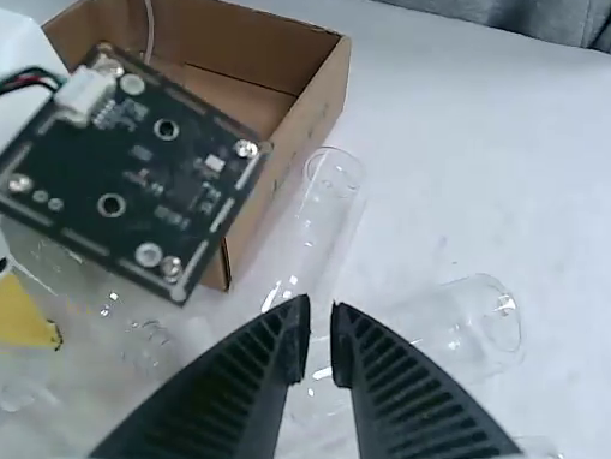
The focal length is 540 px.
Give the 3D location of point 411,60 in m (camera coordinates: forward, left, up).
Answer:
(0.385, -0.076, 0.121)

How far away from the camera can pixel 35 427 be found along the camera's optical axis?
21.9 centimetres

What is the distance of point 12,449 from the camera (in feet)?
0.699

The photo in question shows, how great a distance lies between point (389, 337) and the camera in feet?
0.404

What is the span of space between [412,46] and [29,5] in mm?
281

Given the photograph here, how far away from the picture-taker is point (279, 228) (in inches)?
10.93

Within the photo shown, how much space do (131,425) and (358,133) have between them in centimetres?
26.6

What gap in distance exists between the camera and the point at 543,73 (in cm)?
38.0

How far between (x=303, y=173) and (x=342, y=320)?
0.553ft

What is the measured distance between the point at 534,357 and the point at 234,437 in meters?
0.190

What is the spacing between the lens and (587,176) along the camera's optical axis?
12.35 inches

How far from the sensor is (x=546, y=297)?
259 millimetres

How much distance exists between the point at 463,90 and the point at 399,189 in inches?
4.31

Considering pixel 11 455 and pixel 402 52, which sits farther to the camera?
pixel 402 52

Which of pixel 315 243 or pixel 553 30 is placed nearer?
pixel 315 243

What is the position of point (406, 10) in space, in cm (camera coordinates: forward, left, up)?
(42.0, -7.9, 17.1)

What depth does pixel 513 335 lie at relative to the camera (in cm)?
24.5

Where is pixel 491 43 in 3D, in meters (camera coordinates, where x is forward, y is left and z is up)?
(0.400, -0.140, 0.139)

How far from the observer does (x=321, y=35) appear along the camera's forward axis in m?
0.310

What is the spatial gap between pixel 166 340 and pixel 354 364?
5.76 inches
